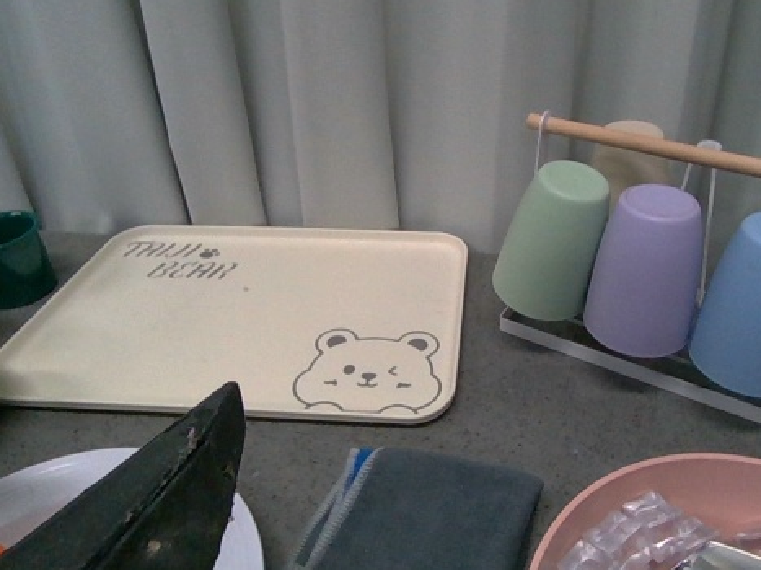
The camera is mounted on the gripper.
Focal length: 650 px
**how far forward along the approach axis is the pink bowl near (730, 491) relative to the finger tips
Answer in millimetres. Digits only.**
146

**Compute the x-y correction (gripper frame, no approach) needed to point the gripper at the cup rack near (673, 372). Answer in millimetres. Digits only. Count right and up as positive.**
(167, -258)

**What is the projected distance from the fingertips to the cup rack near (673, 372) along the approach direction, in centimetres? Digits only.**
31.0

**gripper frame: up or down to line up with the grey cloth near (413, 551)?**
down

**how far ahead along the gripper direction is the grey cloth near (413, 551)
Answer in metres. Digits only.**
0.157

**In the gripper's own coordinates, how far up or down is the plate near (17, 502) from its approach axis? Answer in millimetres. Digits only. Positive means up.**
-254

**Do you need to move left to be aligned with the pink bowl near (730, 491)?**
No.

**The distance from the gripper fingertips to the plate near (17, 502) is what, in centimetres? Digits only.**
41.0

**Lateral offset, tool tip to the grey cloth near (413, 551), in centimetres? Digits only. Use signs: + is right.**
-2.6

